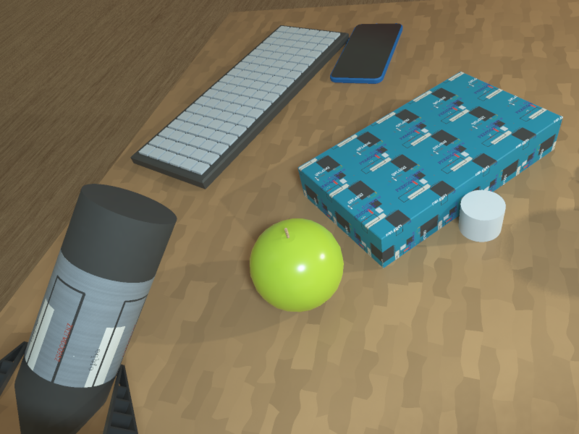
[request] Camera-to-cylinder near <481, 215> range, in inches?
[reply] Somewhere near 17 inches.
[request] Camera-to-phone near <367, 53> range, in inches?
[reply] Somewhere near 27 inches.
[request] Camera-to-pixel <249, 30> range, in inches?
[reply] Somewhere near 33 inches.
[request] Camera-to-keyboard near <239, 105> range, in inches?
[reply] Somewhere near 25 inches.
